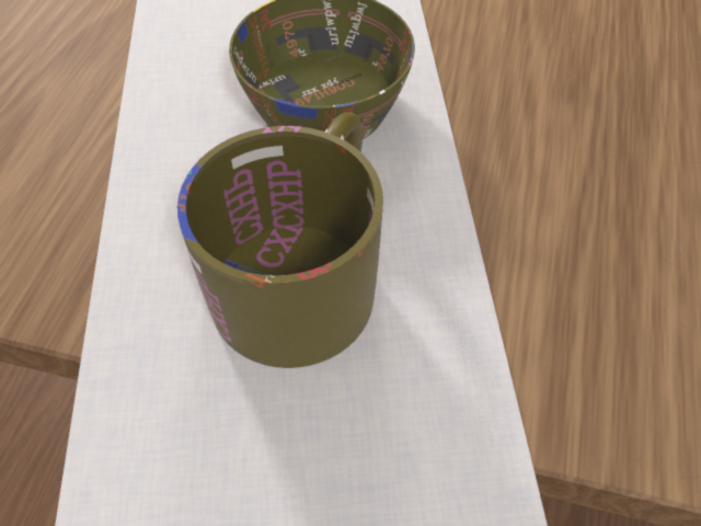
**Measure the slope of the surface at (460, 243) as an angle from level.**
0°

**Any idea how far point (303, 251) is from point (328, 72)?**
14.0 centimetres

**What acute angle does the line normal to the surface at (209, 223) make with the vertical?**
89°

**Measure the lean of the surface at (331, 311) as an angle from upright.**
1°

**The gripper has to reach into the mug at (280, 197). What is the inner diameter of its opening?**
7.9 centimetres

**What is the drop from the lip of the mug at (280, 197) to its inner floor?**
6.8 centimetres

